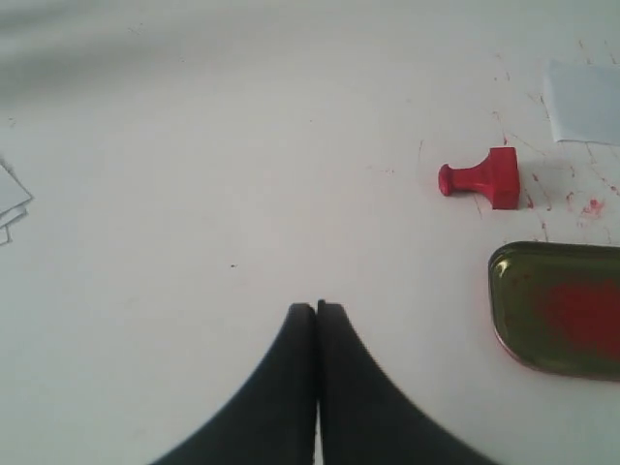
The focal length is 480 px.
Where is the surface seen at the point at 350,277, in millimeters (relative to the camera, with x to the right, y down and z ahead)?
(27, 44, 311)

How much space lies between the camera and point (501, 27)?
0.480 meters

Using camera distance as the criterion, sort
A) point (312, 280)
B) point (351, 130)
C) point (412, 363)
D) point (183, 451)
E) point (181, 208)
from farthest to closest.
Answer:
point (351, 130), point (181, 208), point (312, 280), point (412, 363), point (183, 451)

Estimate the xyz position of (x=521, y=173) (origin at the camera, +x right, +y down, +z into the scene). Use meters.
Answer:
(0.158, -0.027, 0.357)

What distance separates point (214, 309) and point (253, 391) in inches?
9.20

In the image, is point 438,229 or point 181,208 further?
point 181,208

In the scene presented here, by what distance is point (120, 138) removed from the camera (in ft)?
1.387

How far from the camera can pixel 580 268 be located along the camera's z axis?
0.300 metres

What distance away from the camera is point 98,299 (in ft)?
1.036

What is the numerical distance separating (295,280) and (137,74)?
0.303 metres

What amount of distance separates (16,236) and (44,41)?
29.3 cm

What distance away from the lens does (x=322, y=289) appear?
0.307m

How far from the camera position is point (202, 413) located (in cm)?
26.2

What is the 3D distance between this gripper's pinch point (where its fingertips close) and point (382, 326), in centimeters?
17.6

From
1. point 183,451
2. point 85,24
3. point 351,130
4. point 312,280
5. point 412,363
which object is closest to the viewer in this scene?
point 183,451

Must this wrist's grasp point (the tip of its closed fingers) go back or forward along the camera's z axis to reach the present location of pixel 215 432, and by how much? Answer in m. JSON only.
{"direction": "back", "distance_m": 0.053}

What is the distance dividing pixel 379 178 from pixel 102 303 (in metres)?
0.214

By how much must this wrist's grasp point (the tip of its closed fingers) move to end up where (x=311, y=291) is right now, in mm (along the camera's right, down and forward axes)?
(0, 20, 186)

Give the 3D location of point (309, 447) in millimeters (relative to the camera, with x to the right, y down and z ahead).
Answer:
(0, 31, 64)

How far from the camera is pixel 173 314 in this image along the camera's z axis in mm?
304

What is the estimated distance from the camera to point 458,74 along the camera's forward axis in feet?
1.441

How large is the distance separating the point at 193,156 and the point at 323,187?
117mm

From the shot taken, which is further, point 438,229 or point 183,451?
point 438,229

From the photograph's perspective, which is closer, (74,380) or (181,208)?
(74,380)

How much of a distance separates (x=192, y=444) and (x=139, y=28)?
1.855ft

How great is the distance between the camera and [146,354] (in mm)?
288

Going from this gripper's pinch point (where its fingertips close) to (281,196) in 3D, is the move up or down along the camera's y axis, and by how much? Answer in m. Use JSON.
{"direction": "up", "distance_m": 0.043}
